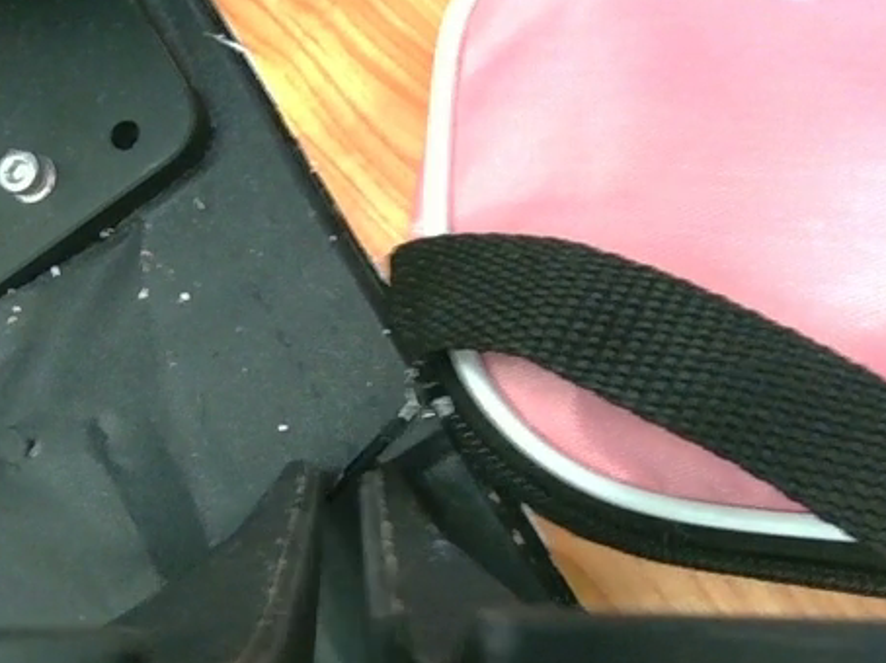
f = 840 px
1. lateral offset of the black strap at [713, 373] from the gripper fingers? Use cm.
Right 5.9 centimeters
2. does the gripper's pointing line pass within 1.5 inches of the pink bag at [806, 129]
No
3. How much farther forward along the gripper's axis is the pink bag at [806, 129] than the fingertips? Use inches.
Approx. 1.4 inches
